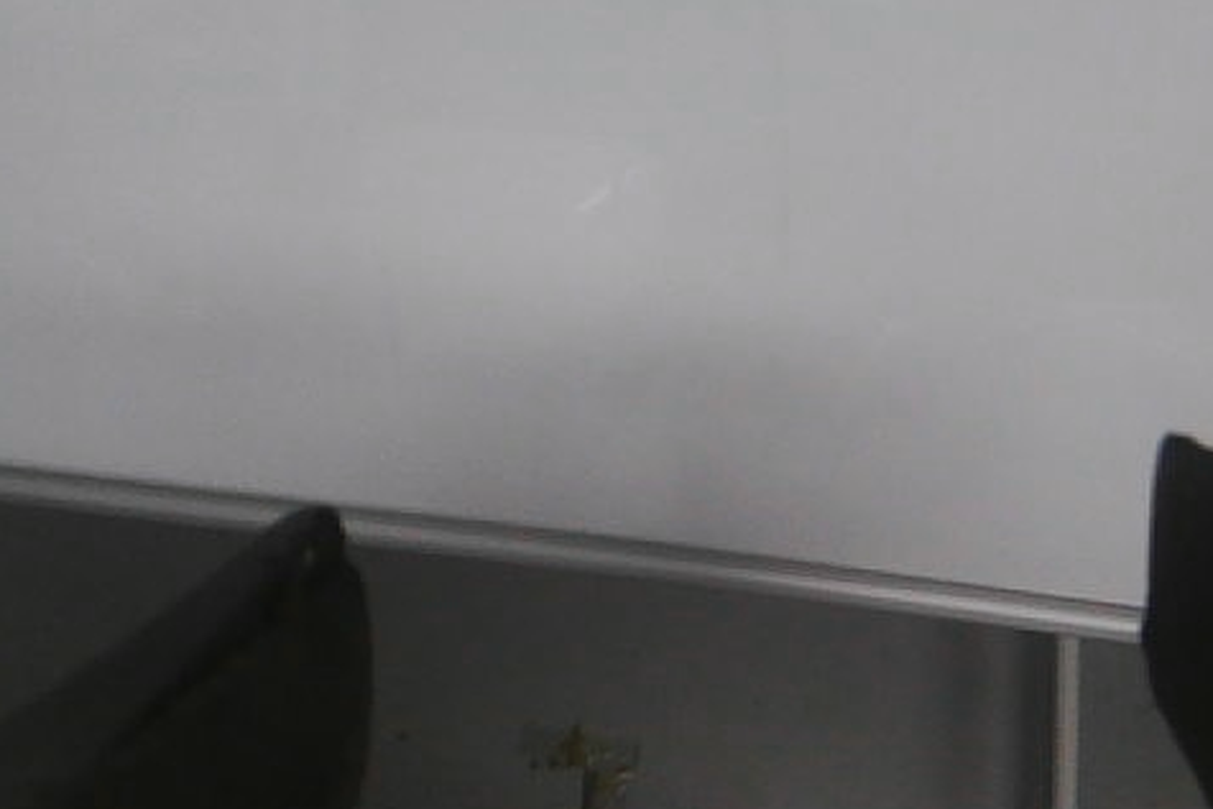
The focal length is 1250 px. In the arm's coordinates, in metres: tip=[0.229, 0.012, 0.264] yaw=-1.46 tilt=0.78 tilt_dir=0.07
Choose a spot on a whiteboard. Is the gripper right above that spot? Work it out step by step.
Whiteboard: pixel (775, 111)
Where the gripper would land: (726, 793)
Offset right in the picture: about 0.011 m
Offset up in the picture: about 0.150 m
Picture right, in the arm's axes = (cos(yaw), sin(yaw)) = (cos(-1.46), sin(-1.46)) = (0.111, -0.994)
Picture up, in the arm's axes = (-sin(yaw), cos(yaw)) = (0.994, 0.111)
Move = offset right * picture right + offset up * picture up = 0.011 * (0.111, -0.994) + 0.150 * (0.994, 0.111) = (0.150, 0.006) m
Goal = tip + move = (0.229, 0.012) + (0.150, 0.006) = (0.379, 0.018) m
Length of the move = sqrt(0.150^2 + 0.006^2) = 0.150 m
Lined up (within 0.02 m)? 0.150 >= 0.02, so no
